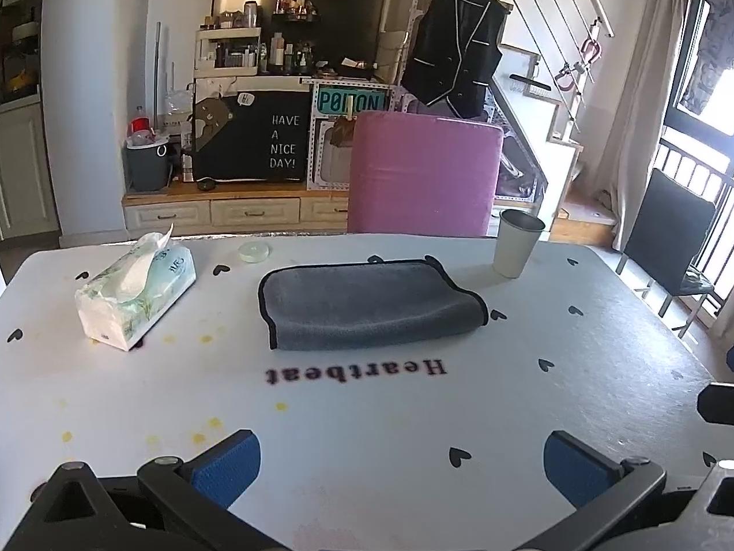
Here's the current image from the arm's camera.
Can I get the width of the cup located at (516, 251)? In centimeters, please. Around 6.4 cm
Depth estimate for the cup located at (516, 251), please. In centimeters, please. Around 70.5 cm
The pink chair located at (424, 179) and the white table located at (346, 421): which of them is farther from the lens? The pink chair
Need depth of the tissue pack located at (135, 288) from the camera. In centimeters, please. Around 46.5 cm
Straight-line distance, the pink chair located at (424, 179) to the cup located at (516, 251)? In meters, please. Around 1.399 m
